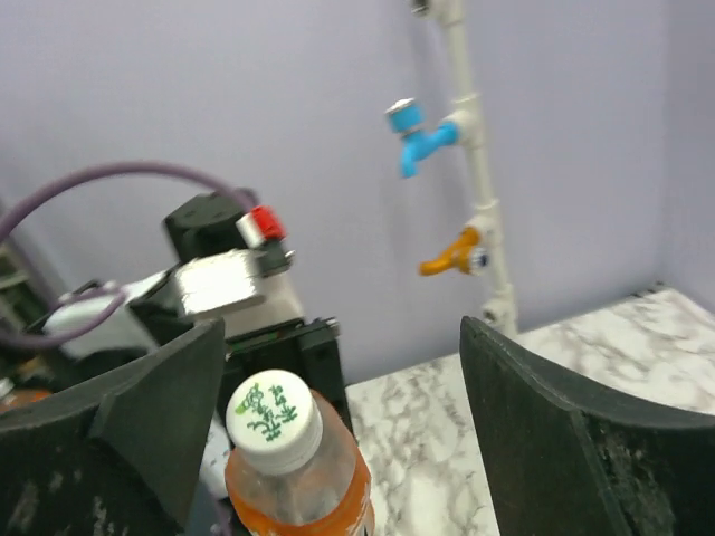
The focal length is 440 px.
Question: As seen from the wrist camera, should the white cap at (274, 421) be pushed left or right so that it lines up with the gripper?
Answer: Right

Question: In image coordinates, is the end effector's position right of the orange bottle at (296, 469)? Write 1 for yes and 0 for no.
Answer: 1

